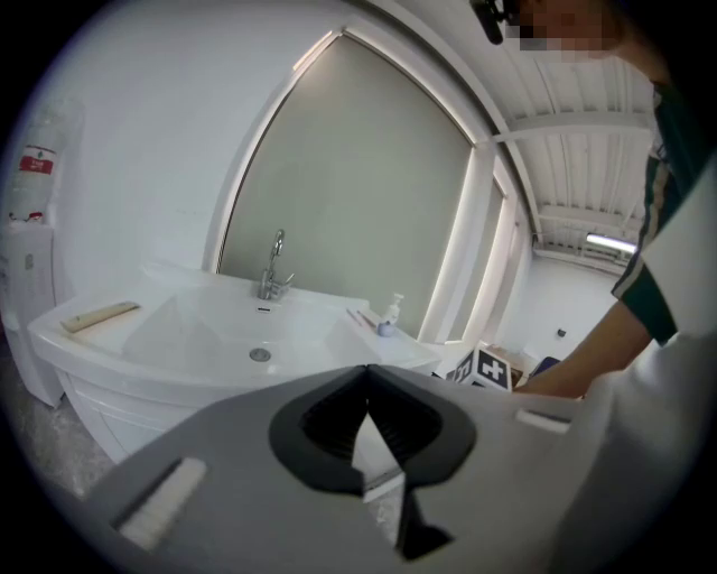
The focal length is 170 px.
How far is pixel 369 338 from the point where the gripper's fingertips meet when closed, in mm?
484

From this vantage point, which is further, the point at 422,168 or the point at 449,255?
the point at 449,255

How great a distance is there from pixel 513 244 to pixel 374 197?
295.4cm

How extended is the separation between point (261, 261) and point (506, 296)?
3.364 metres

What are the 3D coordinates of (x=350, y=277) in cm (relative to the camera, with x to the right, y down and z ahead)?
(-6.2, -5.2, 96.9)

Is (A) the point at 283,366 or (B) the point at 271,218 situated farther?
(B) the point at 271,218

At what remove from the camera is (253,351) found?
1.552 ft

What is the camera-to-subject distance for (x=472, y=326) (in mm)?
2055

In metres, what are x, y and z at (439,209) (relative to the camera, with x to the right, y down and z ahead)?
(0.636, -0.625, 1.222)

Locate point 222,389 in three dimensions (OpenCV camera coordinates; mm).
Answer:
(-192, 143, 174)

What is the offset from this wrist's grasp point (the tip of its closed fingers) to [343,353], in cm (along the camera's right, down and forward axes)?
(-6.9, 18.3, 45.7)

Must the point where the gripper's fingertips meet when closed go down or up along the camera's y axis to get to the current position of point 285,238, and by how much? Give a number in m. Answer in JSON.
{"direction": "up", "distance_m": 0.281}

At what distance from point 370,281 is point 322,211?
0.502m

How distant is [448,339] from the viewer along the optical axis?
1.839m

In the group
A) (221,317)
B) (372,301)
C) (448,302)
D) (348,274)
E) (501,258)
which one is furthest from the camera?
(501,258)

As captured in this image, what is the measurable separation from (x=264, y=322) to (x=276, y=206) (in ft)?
1.693

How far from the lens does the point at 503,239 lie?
186.2 centimetres

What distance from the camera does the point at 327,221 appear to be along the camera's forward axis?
0.820 metres

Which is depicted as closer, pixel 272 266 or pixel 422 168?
pixel 272 266

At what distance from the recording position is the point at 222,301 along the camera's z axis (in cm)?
46.9

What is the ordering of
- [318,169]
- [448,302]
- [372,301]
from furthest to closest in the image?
[448,302], [372,301], [318,169]

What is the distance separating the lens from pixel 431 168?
1076 millimetres

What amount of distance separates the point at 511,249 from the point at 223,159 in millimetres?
3669

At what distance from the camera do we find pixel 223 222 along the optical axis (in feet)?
1.901

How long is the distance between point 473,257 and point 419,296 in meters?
0.657

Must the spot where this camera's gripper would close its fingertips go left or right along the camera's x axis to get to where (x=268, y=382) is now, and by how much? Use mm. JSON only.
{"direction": "left", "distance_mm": 148}

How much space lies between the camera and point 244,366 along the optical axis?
15.97 inches
